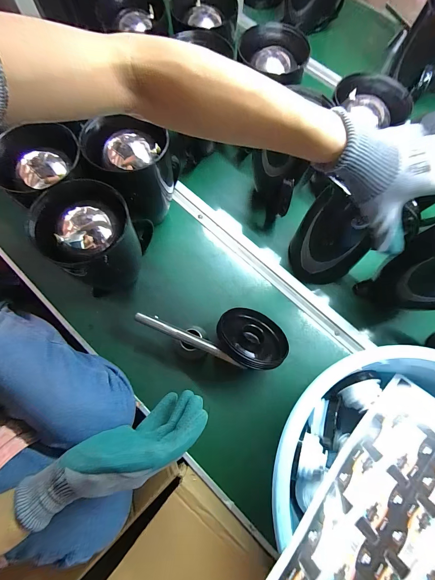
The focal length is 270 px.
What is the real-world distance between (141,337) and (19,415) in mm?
204

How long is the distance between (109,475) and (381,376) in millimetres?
401

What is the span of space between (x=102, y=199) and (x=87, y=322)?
0.24 meters

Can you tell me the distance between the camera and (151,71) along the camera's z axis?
223 millimetres

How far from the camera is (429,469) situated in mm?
361

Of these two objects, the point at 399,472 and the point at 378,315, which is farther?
the point at 378,315

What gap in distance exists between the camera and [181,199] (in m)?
0.58

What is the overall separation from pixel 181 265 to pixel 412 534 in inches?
20.26

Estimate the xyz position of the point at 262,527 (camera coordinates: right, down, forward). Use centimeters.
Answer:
(7.0, 36.5, 40.8)

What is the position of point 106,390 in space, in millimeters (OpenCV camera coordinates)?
(-156, 141, 373)

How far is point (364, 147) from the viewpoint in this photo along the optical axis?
25.0 cm

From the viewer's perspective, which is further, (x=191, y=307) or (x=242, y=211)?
(x=242, y=211)

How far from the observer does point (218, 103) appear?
0.24m

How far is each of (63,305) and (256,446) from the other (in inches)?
17.13

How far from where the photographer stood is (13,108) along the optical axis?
190 mm

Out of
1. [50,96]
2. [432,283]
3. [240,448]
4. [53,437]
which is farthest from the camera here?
[240,448]

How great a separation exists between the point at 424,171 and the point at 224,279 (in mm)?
341

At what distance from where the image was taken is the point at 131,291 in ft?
1.69

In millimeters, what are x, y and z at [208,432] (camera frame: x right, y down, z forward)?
(-16, 249, 465)

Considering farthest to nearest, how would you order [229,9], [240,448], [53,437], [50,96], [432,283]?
[229,9], [240,448], [432,283], [53,437], [50,96]

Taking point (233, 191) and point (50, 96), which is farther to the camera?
point (233, 191)

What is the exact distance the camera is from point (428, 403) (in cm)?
40.1

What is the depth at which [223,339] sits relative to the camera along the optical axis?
442mm
